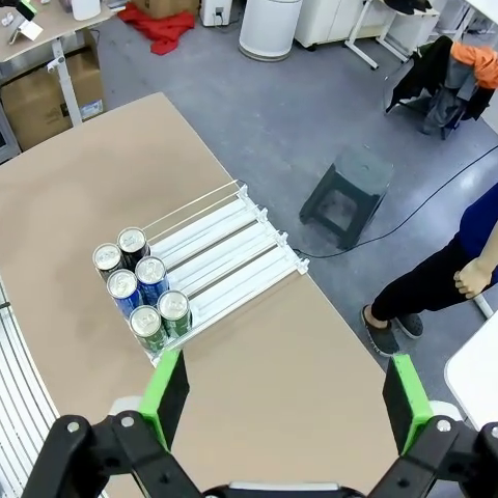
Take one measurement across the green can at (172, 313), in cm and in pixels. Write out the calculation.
True size ≈ 4.6 cm
Edges: (162, 317), (189, 308)
Size in the image = √((189 - 162)² + (317 - 308)²) = 28 px
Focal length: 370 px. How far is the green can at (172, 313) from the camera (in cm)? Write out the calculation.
Distance = focal length · true size / size in the image = 370 · 4.6 / 28 = 60.8 cm
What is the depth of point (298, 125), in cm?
222.4
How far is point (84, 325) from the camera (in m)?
0.675
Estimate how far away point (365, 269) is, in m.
1.897
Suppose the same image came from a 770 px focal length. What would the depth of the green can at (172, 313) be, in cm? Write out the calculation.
Distance = focal length · true size / size in the image = 770 · 4.6 / 28 = 126.5 cm
